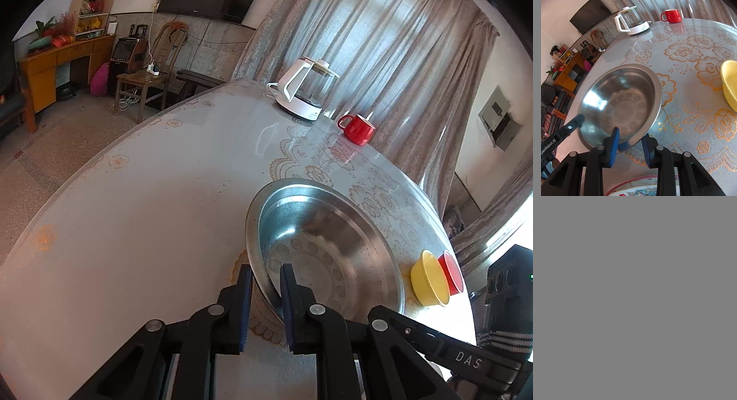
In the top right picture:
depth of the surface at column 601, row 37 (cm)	165
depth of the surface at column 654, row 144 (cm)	8
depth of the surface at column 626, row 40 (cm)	44
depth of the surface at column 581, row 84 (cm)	232
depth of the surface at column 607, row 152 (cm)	7
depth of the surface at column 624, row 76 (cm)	18
